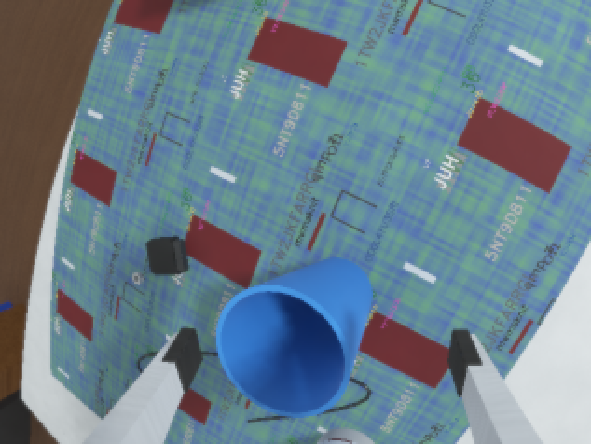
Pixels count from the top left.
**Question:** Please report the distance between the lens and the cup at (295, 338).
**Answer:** approximately 0.253 meters

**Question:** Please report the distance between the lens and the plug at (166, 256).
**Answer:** approximately 0.321 meters

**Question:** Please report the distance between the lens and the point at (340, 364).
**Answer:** approximately 0.217 meters

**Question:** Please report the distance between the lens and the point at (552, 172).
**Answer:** approximately 0.215 meters

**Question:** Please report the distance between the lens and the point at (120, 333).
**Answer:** approximately 0.377 meters

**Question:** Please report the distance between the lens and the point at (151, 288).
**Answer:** approximately 0.348 meters

